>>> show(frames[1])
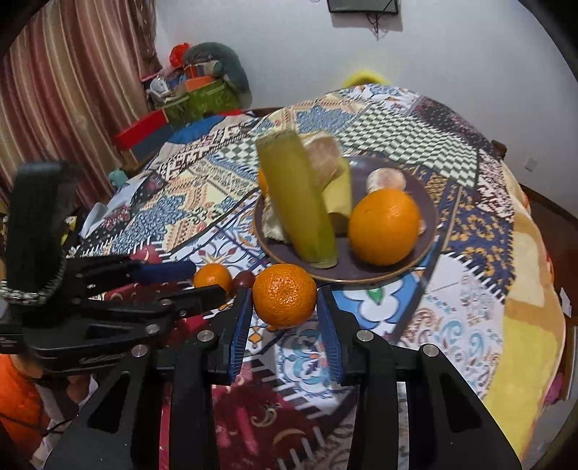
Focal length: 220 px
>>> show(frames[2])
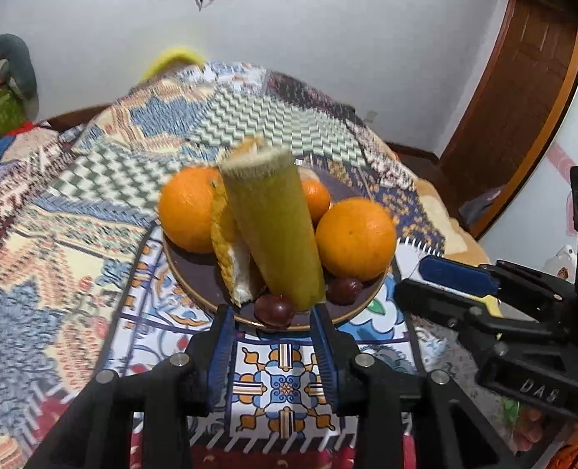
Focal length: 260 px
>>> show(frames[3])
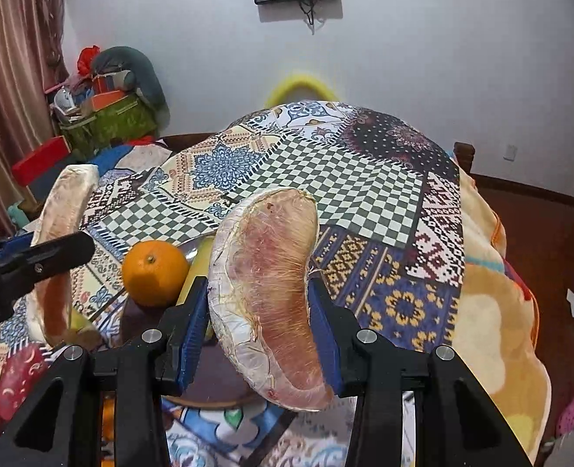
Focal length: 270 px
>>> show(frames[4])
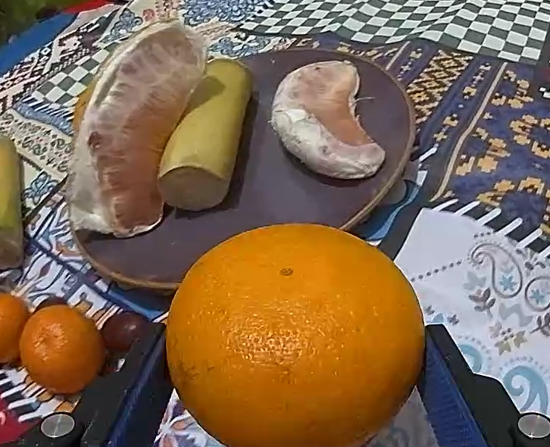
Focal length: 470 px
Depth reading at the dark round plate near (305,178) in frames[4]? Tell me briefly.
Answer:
Approximately 9.1 in.
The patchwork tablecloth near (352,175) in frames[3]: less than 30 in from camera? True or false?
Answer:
true
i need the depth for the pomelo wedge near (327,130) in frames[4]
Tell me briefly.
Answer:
Estimated at 8.8 in.
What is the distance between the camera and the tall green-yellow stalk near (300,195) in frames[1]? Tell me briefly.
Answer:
About 6.3 in from the camera.
